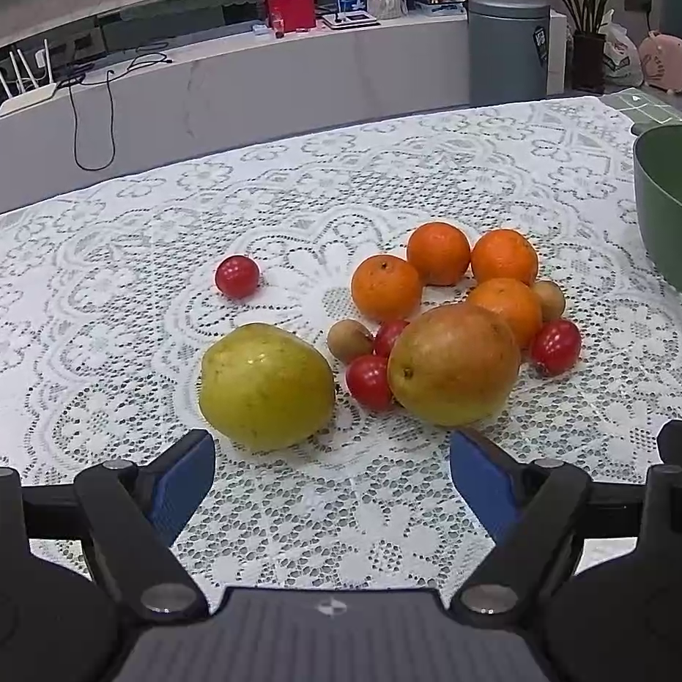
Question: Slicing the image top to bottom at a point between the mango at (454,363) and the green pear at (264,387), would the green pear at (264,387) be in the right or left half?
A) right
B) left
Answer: B

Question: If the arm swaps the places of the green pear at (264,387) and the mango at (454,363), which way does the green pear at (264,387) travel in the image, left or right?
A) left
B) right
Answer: B

